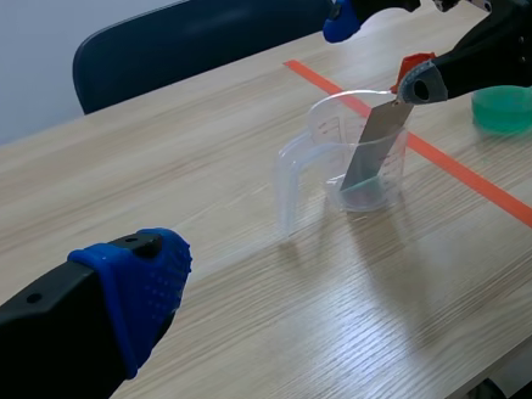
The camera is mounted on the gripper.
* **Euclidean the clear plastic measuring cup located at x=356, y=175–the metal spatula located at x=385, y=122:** 55 mm
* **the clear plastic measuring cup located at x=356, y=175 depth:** 412 mm
